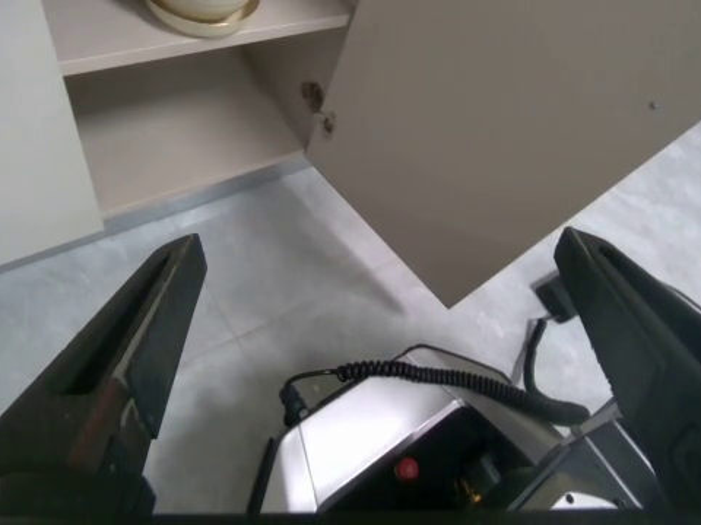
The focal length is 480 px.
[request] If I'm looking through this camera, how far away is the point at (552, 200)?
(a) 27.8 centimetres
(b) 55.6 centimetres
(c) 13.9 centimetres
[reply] b
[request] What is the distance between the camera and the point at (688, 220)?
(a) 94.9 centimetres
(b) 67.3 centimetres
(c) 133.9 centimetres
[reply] c
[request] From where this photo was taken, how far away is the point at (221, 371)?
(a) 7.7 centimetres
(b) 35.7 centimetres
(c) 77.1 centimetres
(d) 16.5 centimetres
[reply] c
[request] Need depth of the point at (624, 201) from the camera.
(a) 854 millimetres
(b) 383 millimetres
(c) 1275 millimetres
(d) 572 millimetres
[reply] c
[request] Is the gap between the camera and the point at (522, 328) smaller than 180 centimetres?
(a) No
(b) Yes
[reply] b
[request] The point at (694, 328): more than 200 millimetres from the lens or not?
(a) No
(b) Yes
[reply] a
